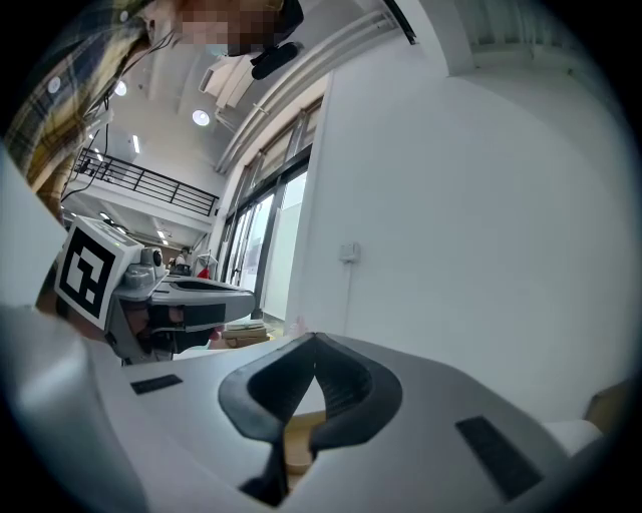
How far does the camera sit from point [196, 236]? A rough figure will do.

Roughly 439cm

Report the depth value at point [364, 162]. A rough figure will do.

Roughly 74cm

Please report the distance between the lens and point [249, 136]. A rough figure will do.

Roughly 339cm

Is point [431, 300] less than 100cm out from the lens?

Yes

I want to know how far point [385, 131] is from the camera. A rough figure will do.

Roughly 68cm

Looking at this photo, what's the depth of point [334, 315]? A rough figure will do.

Roughly 65cm

